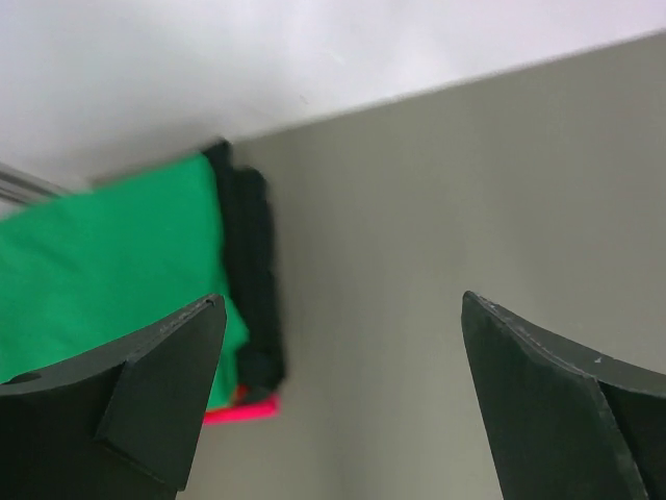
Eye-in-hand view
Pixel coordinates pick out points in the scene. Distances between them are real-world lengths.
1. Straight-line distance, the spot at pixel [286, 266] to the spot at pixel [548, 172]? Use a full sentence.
The direct distance between the spot at pixel [286, 266] and the spot at pixel [548, 172] works out to 27.5 centimetres.
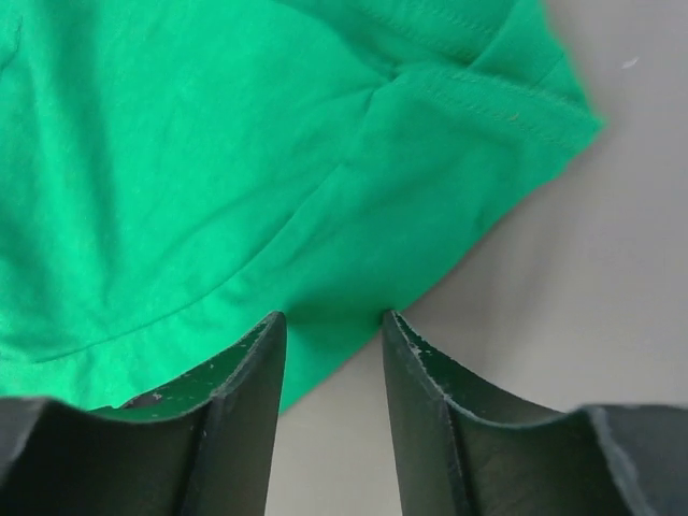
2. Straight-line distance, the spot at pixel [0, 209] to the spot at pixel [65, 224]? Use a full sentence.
The direct distance between the spot at pixel [0, 209] and the spot at pixel [65, 224] works out to 3.4 centimetres.
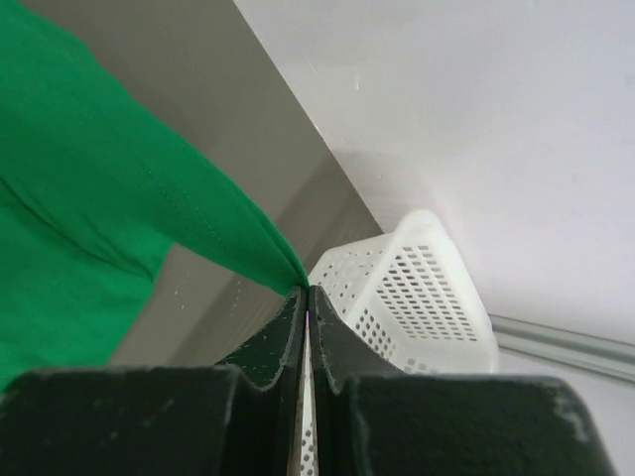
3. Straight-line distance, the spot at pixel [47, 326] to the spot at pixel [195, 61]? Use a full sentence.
The direct distance between the spot at pixel [47, 326] and the spot at pixel [195, 61] works out to 19.6 centimetres.
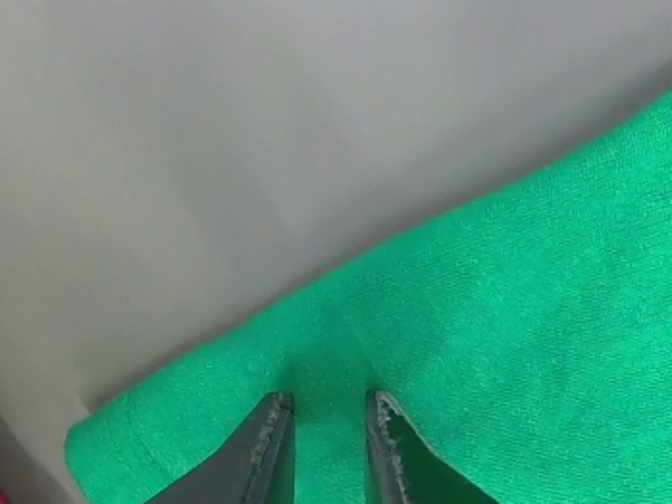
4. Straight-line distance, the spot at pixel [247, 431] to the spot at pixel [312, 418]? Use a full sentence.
The direct distance between the spot at pixel [247, 431] and the spot at pixel [312, 418] works out to 3.4 centimetres.
